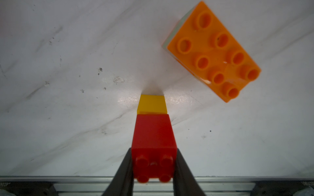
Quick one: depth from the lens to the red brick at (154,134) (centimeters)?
8.3 centimeters
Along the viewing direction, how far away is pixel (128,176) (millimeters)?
70 millimeters
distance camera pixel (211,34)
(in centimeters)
6.8 centimeters
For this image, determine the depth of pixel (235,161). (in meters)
0.196 meters
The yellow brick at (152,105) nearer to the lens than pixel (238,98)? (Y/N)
Y
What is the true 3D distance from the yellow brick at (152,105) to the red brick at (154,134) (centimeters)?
4.2 centimeters
